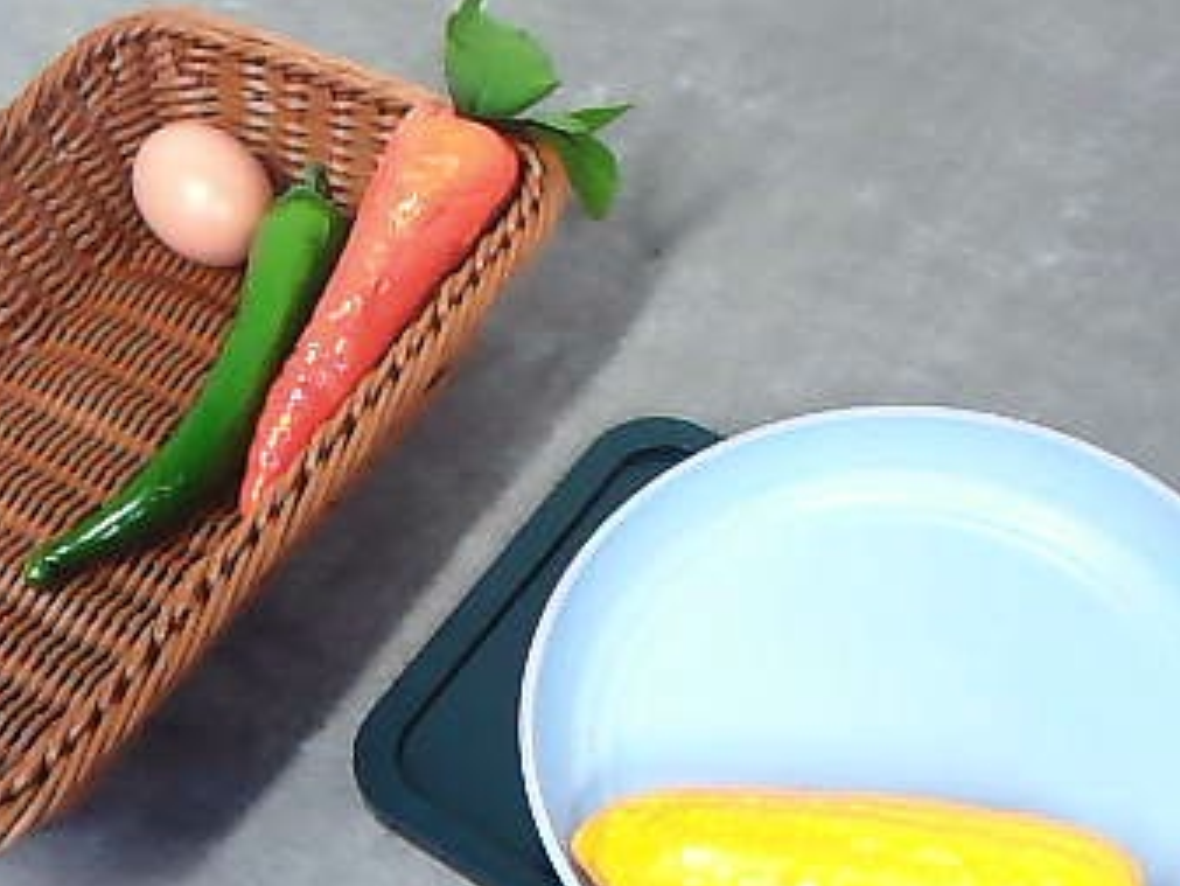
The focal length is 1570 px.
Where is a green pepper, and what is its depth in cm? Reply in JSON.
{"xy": [299, 239], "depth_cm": 50.8}
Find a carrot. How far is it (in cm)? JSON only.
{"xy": [446, 176], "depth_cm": 47.3}
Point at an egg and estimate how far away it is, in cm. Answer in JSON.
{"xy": [197, 187], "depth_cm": 52.6}
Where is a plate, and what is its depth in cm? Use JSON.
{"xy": [936, 600], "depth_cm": 44.7}
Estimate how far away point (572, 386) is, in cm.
52.0
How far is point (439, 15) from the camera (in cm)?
63.5
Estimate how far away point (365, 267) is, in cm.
47.3
